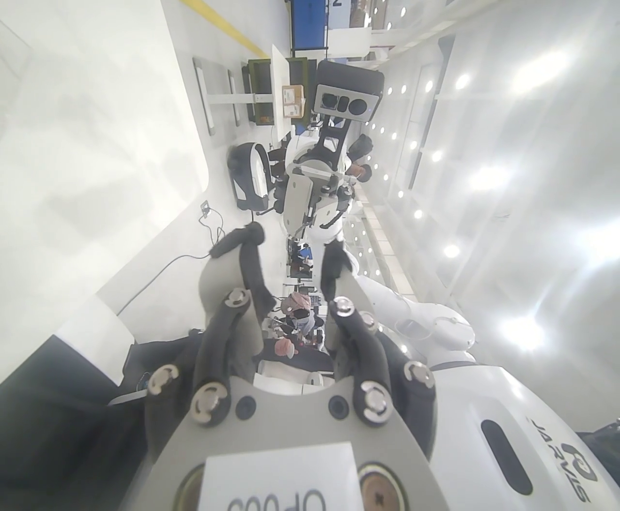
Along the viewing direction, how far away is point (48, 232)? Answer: 228 mm
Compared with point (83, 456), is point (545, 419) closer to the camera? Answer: yes
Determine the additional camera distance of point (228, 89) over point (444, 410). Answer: 1852 mm
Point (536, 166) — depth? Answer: 3201 mm
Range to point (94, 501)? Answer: 419 mm
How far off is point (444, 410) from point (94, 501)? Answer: 667 mm
